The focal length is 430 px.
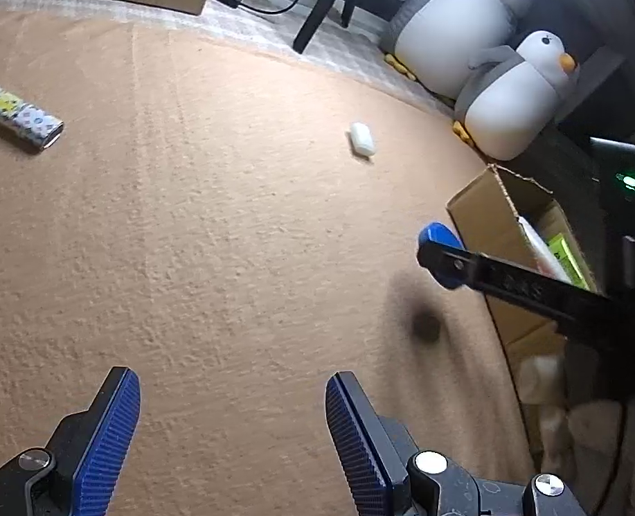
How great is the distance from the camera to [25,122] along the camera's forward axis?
0.192 m

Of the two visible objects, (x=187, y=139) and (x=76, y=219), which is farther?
(x=187, y=139)

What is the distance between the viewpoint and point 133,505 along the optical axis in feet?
0.473

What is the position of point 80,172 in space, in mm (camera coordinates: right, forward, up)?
(-131, 209, 49)

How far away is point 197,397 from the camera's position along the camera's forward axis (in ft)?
0.613

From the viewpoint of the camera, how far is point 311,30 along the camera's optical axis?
42.9 cm

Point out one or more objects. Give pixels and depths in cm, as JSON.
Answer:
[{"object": "cardboard box", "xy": [484, 201], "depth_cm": 37.9}, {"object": "patterned lighter", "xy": [6, 113], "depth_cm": 18.7}, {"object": "small white case", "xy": [361, 137], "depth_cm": 37.5}]

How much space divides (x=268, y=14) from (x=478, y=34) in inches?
11.56

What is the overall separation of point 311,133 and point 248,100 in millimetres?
60

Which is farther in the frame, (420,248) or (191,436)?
(420,248)

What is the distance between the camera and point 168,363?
0.613ft

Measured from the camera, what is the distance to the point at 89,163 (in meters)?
0.216

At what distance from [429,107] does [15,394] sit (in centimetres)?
57.5

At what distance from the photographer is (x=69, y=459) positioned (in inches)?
2.63

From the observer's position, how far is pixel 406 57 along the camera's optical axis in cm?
57.0

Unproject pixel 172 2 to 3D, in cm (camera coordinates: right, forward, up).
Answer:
(-13.2, 35.1, 25.7)

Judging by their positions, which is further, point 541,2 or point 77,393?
point 541,2

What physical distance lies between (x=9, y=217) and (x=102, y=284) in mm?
62
